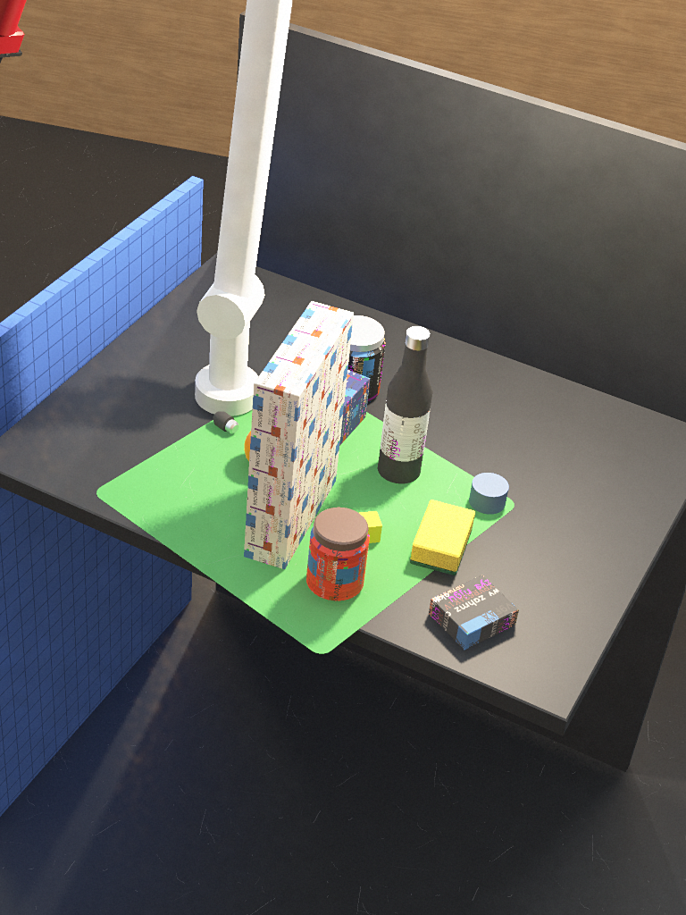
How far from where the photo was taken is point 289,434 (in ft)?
5.867

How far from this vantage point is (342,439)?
2.125 metres

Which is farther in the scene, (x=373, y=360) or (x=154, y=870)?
(x=154, y=870)

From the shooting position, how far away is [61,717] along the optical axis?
2.684 meters

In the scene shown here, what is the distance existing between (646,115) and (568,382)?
6.637ft

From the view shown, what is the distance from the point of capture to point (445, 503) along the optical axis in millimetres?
1998

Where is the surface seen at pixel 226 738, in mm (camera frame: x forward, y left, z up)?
(2777, 213, -514)

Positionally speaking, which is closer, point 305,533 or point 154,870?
point 305,533

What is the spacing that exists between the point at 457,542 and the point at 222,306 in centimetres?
45.1

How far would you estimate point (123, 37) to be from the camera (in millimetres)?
4266

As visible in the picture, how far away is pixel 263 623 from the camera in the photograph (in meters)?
3.007

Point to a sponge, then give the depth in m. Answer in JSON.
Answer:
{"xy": [442, 537], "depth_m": 1.946}

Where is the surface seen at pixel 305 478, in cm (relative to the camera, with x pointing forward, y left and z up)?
(189.0, 4.7, -2.6)

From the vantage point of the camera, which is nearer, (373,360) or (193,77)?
(373,360)

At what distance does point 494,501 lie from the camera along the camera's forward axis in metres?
2.027

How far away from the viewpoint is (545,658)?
1.846 metres

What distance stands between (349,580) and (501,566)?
0.728 feet

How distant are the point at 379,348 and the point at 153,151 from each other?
8.072ft

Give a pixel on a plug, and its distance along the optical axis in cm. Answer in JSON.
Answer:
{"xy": [225, 422], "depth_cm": 211.6}
